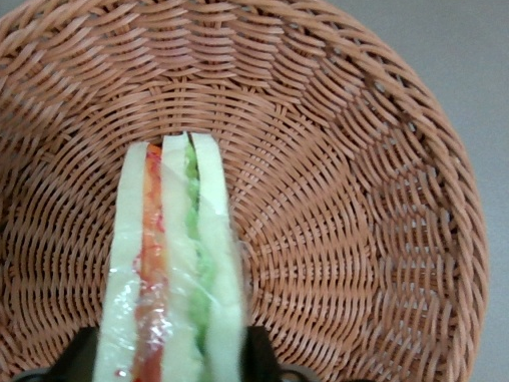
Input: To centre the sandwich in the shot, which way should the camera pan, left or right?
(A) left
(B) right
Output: (A)
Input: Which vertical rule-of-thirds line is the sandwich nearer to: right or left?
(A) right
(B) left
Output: (B)
